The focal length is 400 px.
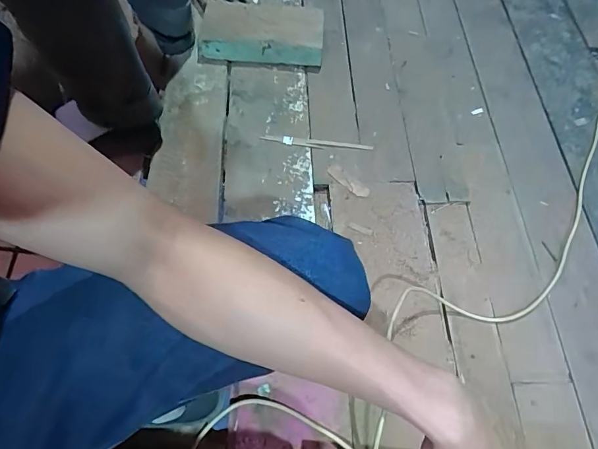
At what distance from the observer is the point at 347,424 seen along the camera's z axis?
2.001ft

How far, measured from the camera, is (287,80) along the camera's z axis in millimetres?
916

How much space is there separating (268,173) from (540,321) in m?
0.578

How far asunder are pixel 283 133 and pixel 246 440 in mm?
575

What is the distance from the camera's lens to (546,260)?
708 mm

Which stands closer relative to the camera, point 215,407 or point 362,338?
point 362,338

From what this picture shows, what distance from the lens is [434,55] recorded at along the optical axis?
3.098 feet

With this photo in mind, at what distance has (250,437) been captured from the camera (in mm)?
604

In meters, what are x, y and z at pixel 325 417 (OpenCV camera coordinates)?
(0.042, 0.299, 0.612)

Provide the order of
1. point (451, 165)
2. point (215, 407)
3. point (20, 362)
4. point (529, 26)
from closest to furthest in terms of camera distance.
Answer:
point (20, 362), point (215, 407), point (451, 165), point (529, 26)

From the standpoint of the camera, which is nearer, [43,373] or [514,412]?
[43,373]

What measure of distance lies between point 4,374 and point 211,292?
20.1 cm

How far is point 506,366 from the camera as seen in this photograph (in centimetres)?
63.7

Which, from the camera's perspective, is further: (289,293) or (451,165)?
(451,165)

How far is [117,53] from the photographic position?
0.633 metres

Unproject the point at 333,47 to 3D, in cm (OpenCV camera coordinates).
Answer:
(9.5, -47.3, 105.6)

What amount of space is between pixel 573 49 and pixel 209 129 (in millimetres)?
947

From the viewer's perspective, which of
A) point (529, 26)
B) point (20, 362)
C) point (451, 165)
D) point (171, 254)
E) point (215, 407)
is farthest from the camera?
point (529, 26)

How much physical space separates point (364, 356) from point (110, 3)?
1.956 feet

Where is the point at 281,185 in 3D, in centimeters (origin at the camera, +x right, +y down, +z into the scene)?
(-3.3, -7.7, 78.7)

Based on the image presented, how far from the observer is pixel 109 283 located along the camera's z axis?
0.359 meters

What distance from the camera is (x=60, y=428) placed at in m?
0.351

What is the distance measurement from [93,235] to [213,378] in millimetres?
176
